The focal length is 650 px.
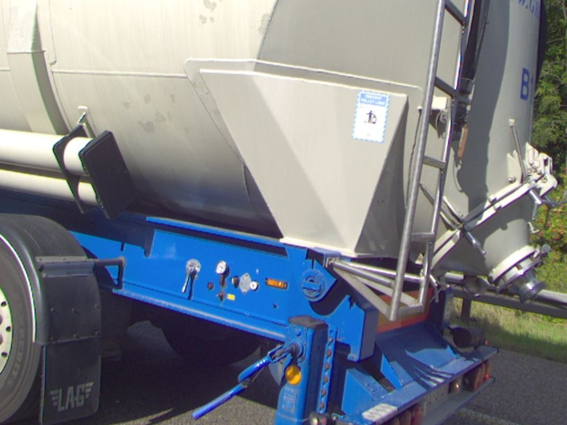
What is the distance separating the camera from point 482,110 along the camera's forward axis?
2814mm

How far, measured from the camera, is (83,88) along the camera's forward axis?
3.47m

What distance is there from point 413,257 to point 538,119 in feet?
2.83

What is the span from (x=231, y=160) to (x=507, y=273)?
1478 mm

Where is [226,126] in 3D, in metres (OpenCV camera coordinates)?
(-0.27, -0.40, 3.08)

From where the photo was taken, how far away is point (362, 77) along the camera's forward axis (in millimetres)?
2775

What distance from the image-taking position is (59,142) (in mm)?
3497

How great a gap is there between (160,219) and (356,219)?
1.34m

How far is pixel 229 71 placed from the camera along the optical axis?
2.90 meters

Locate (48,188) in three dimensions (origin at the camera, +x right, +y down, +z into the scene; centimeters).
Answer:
(-135, -13, 369)

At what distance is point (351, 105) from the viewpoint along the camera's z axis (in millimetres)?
2794

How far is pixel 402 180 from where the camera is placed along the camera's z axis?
9.37 feet

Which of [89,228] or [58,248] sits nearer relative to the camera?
[58,248]

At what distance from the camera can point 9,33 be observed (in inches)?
143

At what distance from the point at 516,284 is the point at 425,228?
22.1 inches

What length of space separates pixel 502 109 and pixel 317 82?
821 millimetres

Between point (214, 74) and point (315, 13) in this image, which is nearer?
point (315, 13)

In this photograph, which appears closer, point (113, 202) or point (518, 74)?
point (518, 74)

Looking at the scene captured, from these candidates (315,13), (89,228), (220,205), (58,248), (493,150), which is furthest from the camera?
(89,228)

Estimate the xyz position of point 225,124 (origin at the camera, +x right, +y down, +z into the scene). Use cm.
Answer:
(-28, -41, 308)

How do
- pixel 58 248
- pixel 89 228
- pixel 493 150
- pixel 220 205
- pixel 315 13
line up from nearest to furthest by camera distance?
1. pixel 315 13
2. pixel 493 150
3. pixel 58 248
4. pixel 220 205
5. pixel 89 228

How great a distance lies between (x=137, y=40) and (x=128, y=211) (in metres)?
0.86

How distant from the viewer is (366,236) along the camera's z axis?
9.48ft
